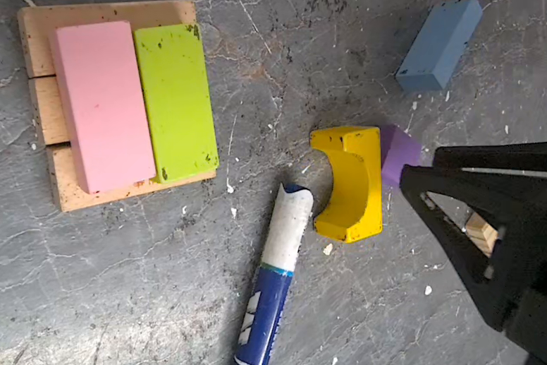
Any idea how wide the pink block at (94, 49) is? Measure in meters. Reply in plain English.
That'd be about 0.031 m.
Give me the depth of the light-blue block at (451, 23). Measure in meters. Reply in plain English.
0.299 m from the camera.
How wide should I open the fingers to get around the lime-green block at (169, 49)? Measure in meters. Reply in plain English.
The lime-green block at (169, 49): about 0.029 m.
